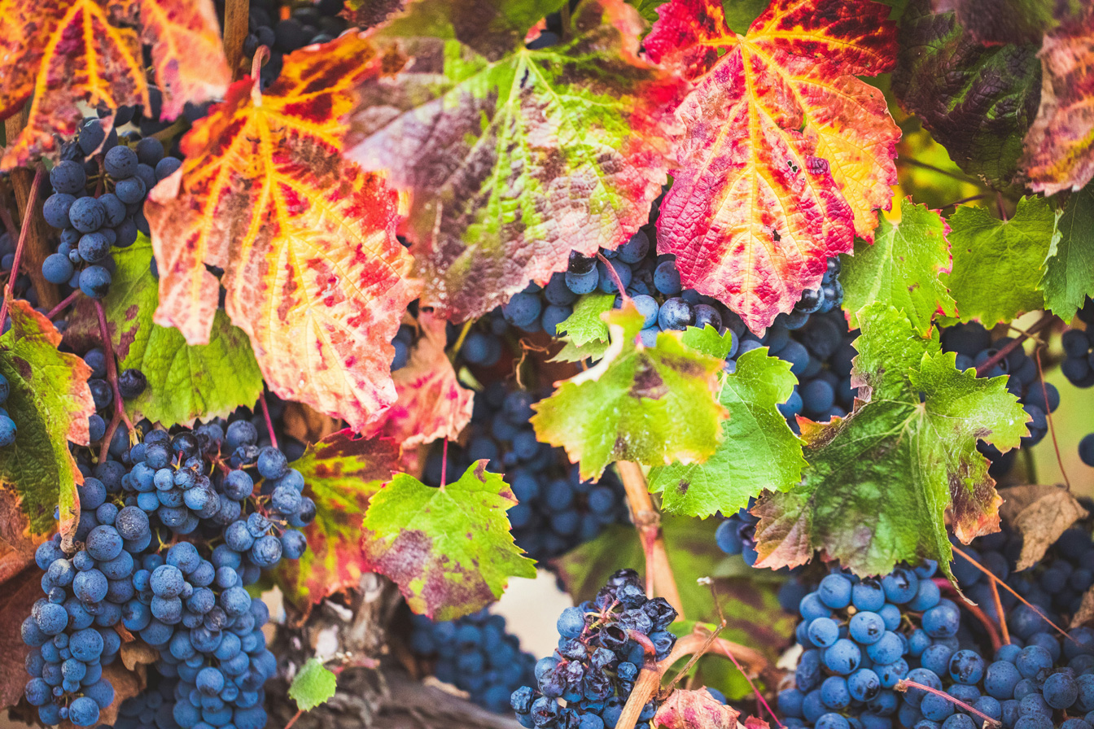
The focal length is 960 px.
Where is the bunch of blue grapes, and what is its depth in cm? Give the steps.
Position in the image: (531, 477)
Edges: (473, 417), (595, 535)
Span in the image = √((595 − 473)² + (535 − 417)²) = 170 px
Real span ≈ 8.4 cm
Distance from the camera = focal length × real span ÷ span in the image = 960 × 8.4 ÷ 170 = 47.4 cm
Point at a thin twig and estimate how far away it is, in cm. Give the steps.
Position in the image: (650, 535)
Edges: (627, 461), (676, 618)
Span in the image = √((676 − 627)² + (618 − 461)²) = 164 px
Real span ≈ 7.2 cm
Distance from the camera = focal length × real span ÷ span in the image = 960 × 7.2 ÷ 164 = 42.1 cm
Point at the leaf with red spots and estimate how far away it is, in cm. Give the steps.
Position in the image: (289, 236)
Edges: (247, 79), (321, 410)
Span in the image = √((321 − 247)² + (410 − 79)²) = 339 px
Real span ≈ 12.0 cm
Distance from the camera = focal length × real span ÷ span in the image = 960 × 12.0 ÷ 339 = 34.0 cm
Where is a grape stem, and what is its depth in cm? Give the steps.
Position in the image: (113, 385)
Edges: (98, 299), (104, 461)
Span in the image = √((104 − 98)² + (461 − 299)²) = 162 px
Real span ≈ 6.3 cm
Distance from the camera = focal length × real span ÷ span in the image = 960 × 6.3 ÷ 162 = 37.3 cm
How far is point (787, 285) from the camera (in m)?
0.346
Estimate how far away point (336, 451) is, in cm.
40.3
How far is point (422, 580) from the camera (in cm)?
39.6
